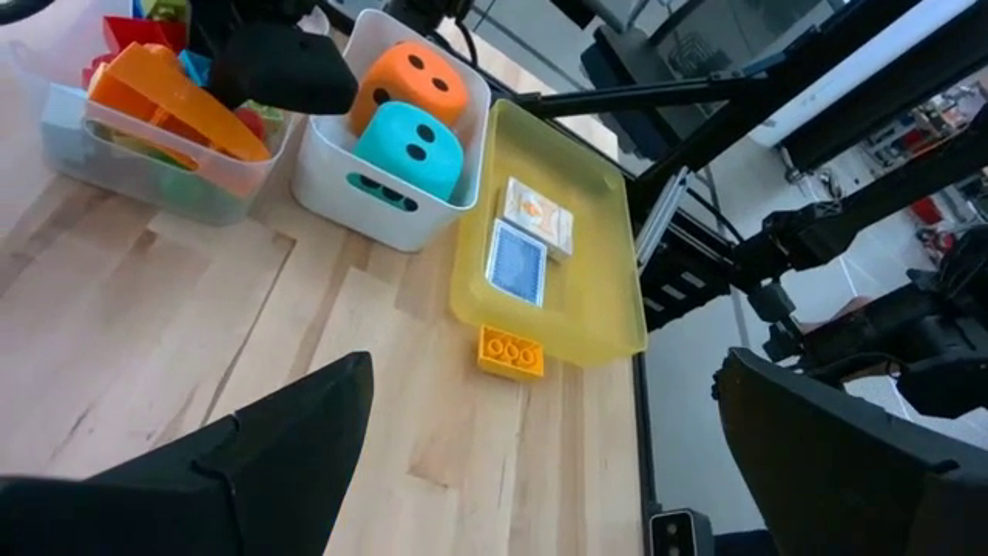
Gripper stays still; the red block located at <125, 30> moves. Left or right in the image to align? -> right
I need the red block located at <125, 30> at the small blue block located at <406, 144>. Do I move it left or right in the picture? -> right
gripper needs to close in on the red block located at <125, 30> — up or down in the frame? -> up
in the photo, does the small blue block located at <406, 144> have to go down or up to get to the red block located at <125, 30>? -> up
